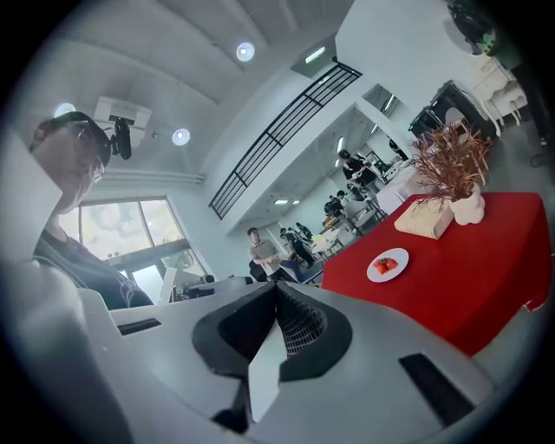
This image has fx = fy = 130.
- Which is nearer in depth, the surface at (x=235, y=225) or the surface at (x=354, y=212)?
[A] the surface at (x=354, y=212)
[B] the surface at (x=235, y=225)
- A
- What's farther from the viewpoint: the surface at (x=157, y=236) or the surface at (x=377, y=266)?
[A] the surface at (x=377, y=266)
[B] the surface at (x=157, y=236)
- B
- how about the surface at (x=254, y=173), is it farther than 150 cm from the camera
[A] No
[B] Yes
- B
